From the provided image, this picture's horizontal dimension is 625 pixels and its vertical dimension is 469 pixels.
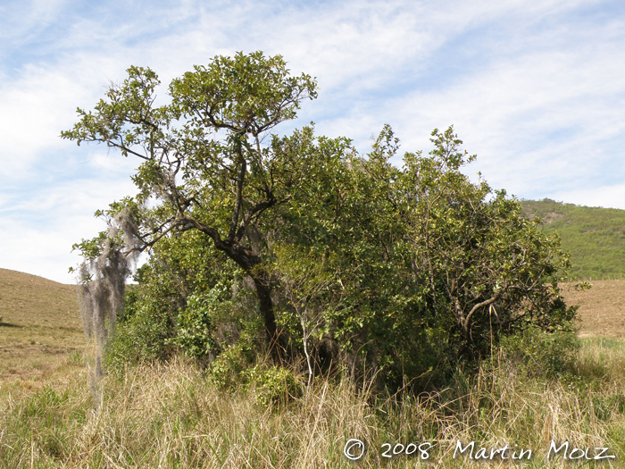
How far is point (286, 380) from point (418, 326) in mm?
3160

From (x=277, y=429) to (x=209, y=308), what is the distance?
3.35 meters

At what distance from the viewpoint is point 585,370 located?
422 inches

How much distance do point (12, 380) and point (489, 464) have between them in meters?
12.6

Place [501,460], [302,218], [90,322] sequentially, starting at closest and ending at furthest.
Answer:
1. [501,460]
2. [90,322]
3. [302,218]

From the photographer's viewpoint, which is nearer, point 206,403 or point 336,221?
point 206,403

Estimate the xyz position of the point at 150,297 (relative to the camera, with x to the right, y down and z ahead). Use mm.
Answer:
(-4073, 1593, 11695)

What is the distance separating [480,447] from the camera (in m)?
5.87

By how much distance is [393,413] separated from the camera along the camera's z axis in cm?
685

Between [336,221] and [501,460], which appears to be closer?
[501,460]

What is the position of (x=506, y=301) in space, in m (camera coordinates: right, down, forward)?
(4.28, 1.48, 10.25)

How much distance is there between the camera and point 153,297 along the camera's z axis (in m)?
11.7

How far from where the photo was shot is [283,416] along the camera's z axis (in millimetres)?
6316

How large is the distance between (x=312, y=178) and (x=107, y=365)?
6375 millimetres

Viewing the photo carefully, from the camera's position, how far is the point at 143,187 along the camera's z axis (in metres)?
8.03

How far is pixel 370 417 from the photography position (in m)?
6.54

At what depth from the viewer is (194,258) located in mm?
9234

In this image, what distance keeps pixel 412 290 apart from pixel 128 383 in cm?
556

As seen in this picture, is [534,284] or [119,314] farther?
[534,284]

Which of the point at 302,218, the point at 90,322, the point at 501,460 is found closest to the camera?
the point at 501,460

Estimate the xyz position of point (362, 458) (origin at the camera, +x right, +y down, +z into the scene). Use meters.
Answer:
(0.61, 2.71, 5.62)

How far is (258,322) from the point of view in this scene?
8.41 meters

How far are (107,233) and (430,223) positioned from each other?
6105 mm
